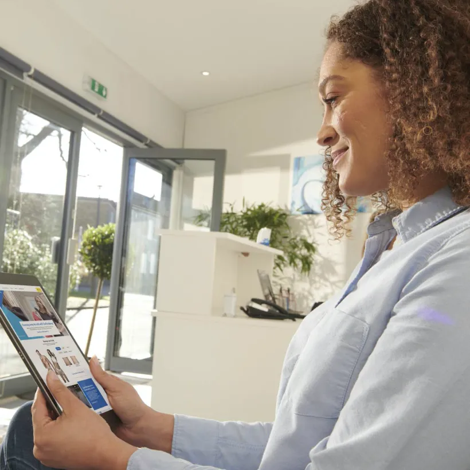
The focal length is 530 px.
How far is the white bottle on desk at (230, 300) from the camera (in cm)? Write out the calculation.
Edges: (232, 287), (230, 317)
Physical size across the line of sight ≈ 13.4 cm
Size in the image = √((232 − 230)² + (317 − 287)²) = 30 px
Distance from the camera = focal length × physical size / size in the image = 530 × 13.4 / 30 = 236.7 cm
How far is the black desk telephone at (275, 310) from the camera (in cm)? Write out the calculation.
Edges: (240, 309), (304, 315)
Physical size across the line of sight ≈ 29.2 cm
Size in the image = √((304 − 240)² + (315 − 309)²) = 64 px
Distance from the camera = focal length × physical size / size in the image = 530 × 29.2 / 64 = 241.8 cm
